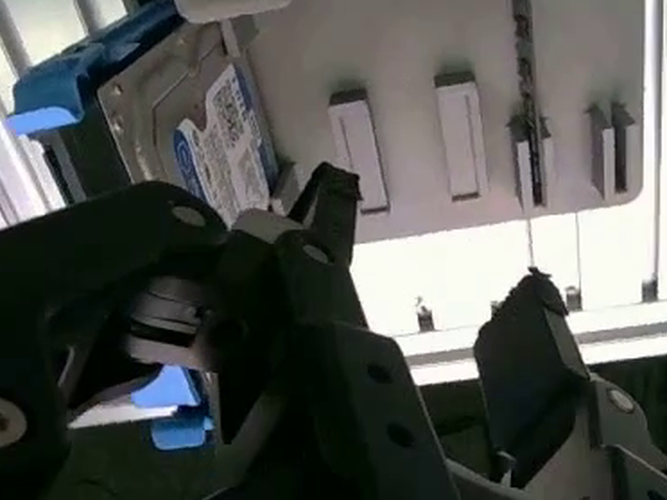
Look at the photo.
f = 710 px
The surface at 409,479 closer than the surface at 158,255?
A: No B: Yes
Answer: B: Yes
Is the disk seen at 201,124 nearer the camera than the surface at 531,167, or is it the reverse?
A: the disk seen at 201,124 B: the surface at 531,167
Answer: A: the disk seen at 201,124
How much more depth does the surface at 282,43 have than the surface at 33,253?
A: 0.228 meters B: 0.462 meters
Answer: A: 0.228 meters
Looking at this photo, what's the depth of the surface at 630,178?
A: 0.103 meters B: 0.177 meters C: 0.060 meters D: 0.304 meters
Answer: D: 0.304 meters
